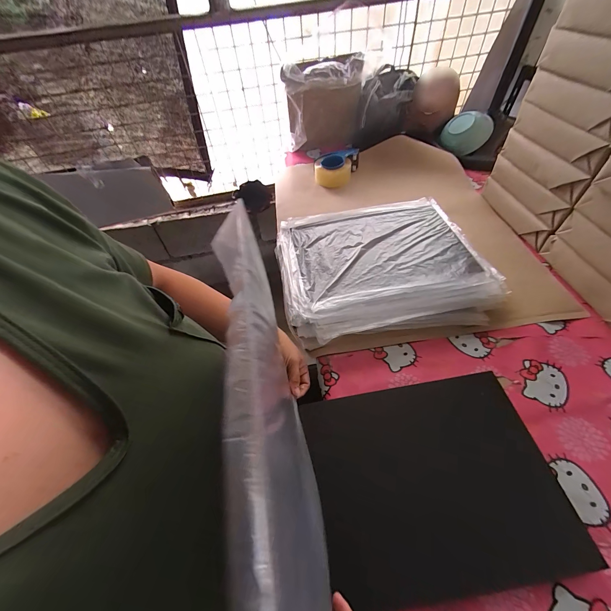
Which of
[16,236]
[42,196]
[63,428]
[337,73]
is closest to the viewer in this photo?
[63,428]

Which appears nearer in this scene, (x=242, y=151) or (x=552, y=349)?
(x=552, y=349)

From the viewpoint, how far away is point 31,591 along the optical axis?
11.5 centimetres

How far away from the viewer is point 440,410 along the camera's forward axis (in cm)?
45.5

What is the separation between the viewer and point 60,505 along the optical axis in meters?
0.136

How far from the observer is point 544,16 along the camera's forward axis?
93.9cm

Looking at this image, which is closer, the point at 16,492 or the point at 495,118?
the point at 16,492

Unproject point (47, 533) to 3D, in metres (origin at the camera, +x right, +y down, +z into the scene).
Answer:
(-0.118, 0.104, 0.126)

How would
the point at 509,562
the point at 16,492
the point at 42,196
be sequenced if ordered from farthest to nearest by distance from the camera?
the point at 509,562 → the point at 42,196 → the point at 16,492

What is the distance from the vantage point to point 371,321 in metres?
0.536

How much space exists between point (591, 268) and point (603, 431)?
32.9 cm

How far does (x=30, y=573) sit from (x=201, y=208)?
128.9 cm

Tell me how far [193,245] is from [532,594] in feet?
4.719

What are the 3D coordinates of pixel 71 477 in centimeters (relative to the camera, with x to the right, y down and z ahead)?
(-12.8, 9.4, 15.1)

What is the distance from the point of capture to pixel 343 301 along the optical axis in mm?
543

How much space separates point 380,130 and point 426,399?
0.989 metres

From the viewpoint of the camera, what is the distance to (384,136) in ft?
3.427

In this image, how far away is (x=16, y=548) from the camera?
0.117 m

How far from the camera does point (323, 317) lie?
0.541m

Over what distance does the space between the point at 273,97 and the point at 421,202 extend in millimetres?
664

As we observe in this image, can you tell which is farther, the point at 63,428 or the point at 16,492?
the point at 63,428

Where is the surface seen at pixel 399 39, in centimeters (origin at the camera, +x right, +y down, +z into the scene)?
(32.7, -92.7, 96.4)

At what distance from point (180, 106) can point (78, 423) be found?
120.2 centimetres
